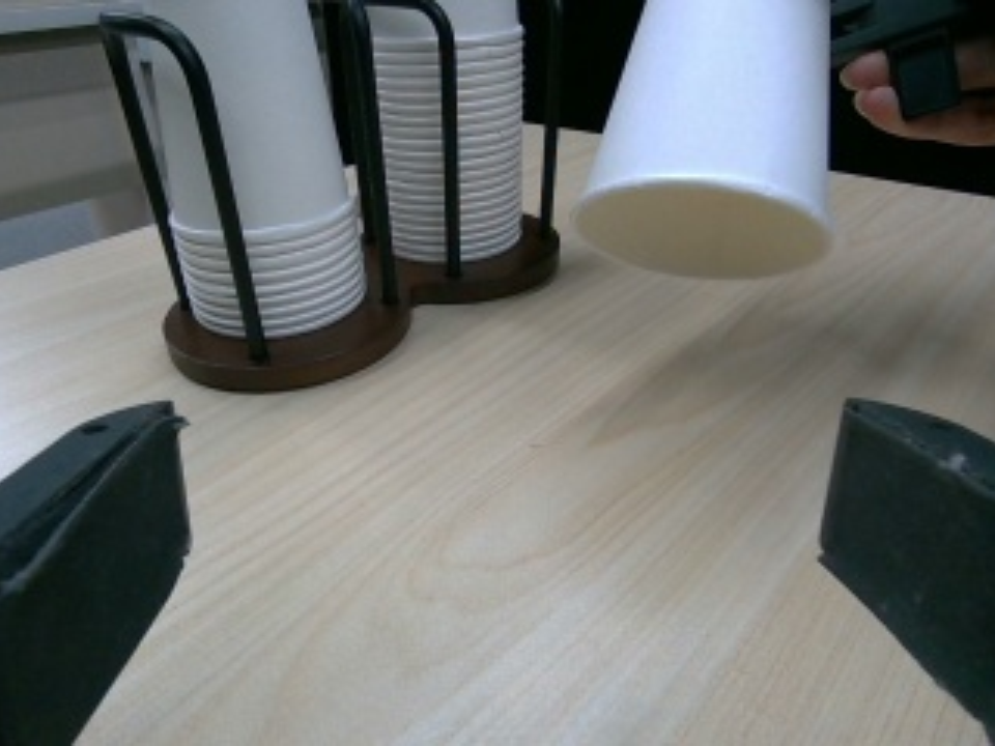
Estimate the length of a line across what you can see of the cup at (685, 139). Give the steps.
Real size ≈ 6.3 cm
Opposite edges: (604, 139), (828, 139)
Apparent size = 828 - 604 = 224 px
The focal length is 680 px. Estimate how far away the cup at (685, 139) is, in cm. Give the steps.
Depth = focal length * real size / apparent size = 680 * 6.3 / 224 = 19.1 cm
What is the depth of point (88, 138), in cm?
149.7
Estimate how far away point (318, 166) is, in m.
0.251
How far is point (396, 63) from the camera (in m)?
0.282
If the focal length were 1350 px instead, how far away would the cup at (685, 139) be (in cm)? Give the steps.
Depth = focal length * real size / apparent size = 1350 * 6.3 / 224 = 38.0 cm
